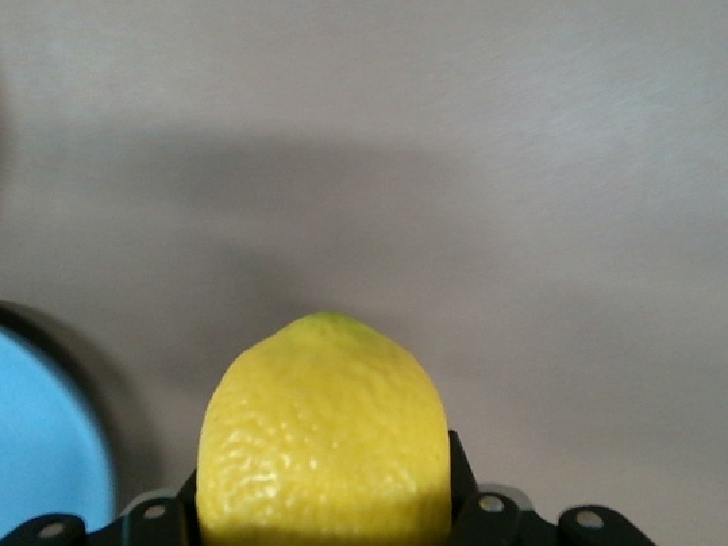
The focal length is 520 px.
**Question:** Looking at this photo, is the lemon @ (x=326, y=453) farther from the camera than the surface at (x=721, y=29)?
**Answer:** No

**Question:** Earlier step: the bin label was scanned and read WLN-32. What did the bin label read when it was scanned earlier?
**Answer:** WLN-32

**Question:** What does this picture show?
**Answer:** A yellow lemon is held between the black jaws of a gripper above a plain grey surface.

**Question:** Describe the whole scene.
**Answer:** A yellow lemon with a slightly green tip sits between black gripper parts at the bottom of the view. A rounded light-blue object with a dark rim is partly visible at the left edge. The background is a plain grey surface with soft shadows across it.

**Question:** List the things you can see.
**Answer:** A lemon, black gripper jaws, part of a round blue object with a dark rim, and a grey surface.

